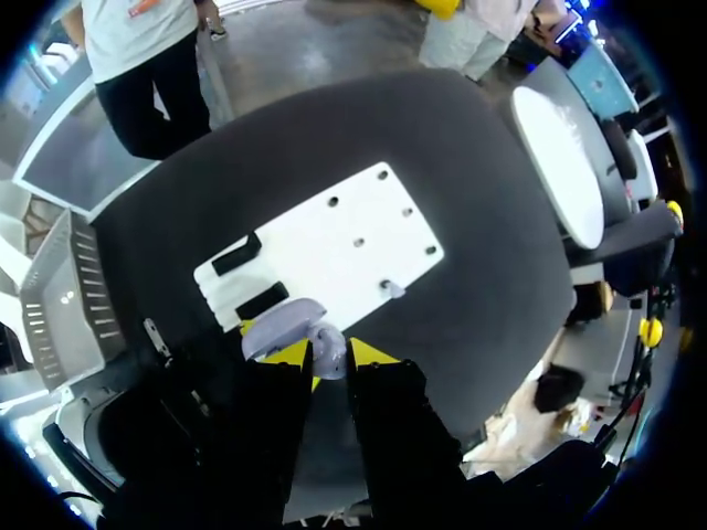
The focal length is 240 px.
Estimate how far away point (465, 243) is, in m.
0.313
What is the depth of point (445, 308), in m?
0.296
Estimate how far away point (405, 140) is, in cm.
32.2
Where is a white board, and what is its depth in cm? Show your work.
Position in the image: (361, 234)
Endpoints: (287, 211), (353, 323)
Span in pixels = √((353 - 287)² + (323 - 211)²) = 130 px
Real span ≈ 15.8 cm
Distance = focal length · real span / span in pixels = 240 · 15.8 / 130 = 29.2 cm
